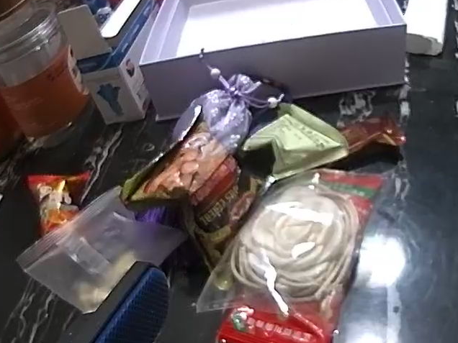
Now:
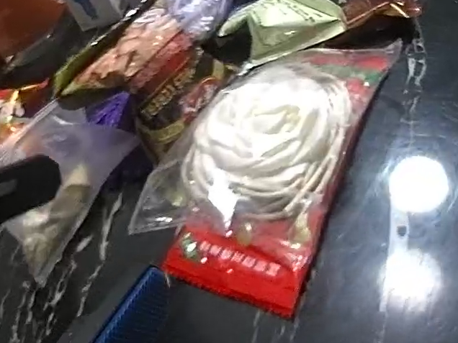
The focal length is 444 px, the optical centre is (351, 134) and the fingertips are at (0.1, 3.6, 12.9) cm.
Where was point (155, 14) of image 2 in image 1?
[202, 137]
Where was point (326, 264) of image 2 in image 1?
[343, 333]
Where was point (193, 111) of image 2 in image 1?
[237, 219]
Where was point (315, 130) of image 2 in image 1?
[333, 239]
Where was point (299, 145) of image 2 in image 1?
[322, 249]
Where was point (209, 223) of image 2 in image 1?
[254, 304]
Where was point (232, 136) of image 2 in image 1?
[272, 241]
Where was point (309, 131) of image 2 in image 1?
[329, 239]
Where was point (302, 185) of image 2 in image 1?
[326, 278]
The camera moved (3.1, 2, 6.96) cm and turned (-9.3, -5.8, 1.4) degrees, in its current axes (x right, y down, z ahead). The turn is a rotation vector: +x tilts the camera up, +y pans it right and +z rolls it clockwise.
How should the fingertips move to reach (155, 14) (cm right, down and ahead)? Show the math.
Match in image 1: (202, 137)
Lens distortion: too large to triangulate
Depth by eye ≈ 19.5 cm
Right of the camera ≈ -9.5 cm
Down from the camera ≈ -5.9 cm
Offset = (right, down, depth) - fingertips = (-9.5, -5.9, 19.5) - (0.1, 3.6, 12.9) = (-9.6, -9.5, 6.6) cm
If I closed now, would that point be between the fingertips? no
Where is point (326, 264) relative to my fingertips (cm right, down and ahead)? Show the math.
Match in image 1: (343, 333)
Lens distortion: large, but it mostly cancels out here
Without the rotation = (343, 333) rotated by (9.3, 5.8, -1.4) degrees = (391, 252)
Parallax in x = 391 - 326 = 65 px
Pixels from centre = 391 - 351 = 40 px
Depth = (focal length · move right - pixels from centre · move ahead) / parallax = (444 · 3.1 - 40 · 6.96) / 65 = (1376.4 - 278.4) / 65 = 1098 / 65 = 16.9 cm
Right of the camera ≈ -1.0 cm
Down from the camera ≈ 5.1 cm
Offset = (right, down, depth) - fingertips = (-1.0, 5.1, 16.9) - (0.1, 3.6, 12.9) = (-1.1, 1.5, 4.0) cm
If I closed now, would that point be between the fingertips? no
